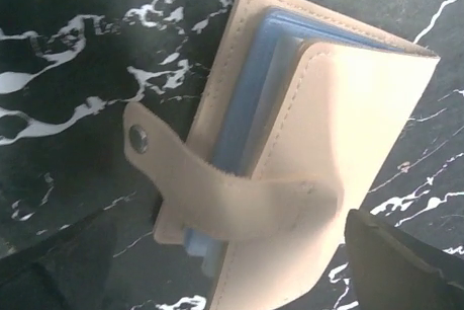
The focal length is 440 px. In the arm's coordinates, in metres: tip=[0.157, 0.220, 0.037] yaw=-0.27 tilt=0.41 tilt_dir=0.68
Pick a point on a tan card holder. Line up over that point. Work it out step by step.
Tan card holder: at (271, 212)
Going straight down, the gripper lands at: (212, 213)
Error right in the picture ≈ 0.015 m
Error up in the picture ≈ 0.010 m
Picture right, in the arm's axes = (cos(yaw), sin(yaw)) = (cos(-0.27), sin(-0.27)) = (0.964, -0.267)
Picture up, in the arm's axes = (-sin(yaw), cos(yaw)) = (0.267, 0.964)
Move = error right × picture right + error up × picture up = 0.015 × (0.964, -0.267) + 0.010 × (0.267, 0.964) = (0.017, 0.006) m
New position = tip + move = (0.157, 0.220) + (0.017, 0.006) = (0.174, 0.226) m
Length of the move = √(0.017² + 0.006²) = 0.018 m
Lined up before moving (within 0.02 m)? 0.018 < 0.02, so yes
